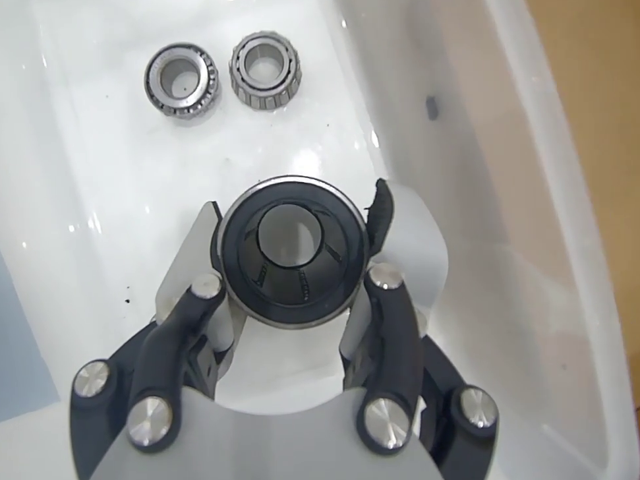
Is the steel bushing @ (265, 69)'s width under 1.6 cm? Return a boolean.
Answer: false
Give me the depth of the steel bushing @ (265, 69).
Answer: 0.163 m
